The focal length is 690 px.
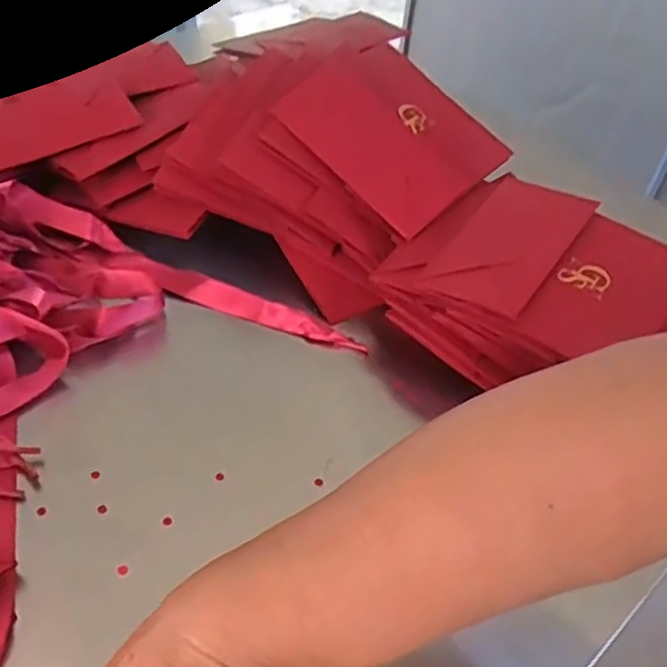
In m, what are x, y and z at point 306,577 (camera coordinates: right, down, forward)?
(-0.009, 0.077, 0.218)

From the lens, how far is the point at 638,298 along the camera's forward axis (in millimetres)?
429

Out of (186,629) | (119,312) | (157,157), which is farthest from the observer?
(157,157)

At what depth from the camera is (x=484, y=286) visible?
1.393ft

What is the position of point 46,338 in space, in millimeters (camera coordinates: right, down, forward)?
(-174, 3, 417)

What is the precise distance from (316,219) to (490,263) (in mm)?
130

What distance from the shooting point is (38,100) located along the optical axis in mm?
560

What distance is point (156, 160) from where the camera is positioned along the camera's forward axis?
51.3 cm

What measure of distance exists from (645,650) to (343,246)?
0.953 metres

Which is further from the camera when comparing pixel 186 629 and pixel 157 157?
pixel 157 157

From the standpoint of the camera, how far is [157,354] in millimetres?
466

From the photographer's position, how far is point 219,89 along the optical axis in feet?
1.795

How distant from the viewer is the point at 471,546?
0.220m

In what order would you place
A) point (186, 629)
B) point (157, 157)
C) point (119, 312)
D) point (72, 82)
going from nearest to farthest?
1. point (186, 629)
2. point (119, 312)
3. point (157, 157)
4. point (72, 82)

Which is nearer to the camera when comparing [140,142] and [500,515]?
[500,515]

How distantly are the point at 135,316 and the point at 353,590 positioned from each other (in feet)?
0.969

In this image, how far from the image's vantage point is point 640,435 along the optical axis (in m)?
0.222

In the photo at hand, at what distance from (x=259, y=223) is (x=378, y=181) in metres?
0.092

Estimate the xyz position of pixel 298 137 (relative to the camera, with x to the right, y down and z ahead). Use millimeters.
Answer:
(-25, -140, 493)

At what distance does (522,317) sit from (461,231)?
9.7 centimetres

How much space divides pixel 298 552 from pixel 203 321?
0.278 meters

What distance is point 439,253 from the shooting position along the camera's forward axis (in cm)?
45.9

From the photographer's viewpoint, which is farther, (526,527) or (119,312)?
(119,312)
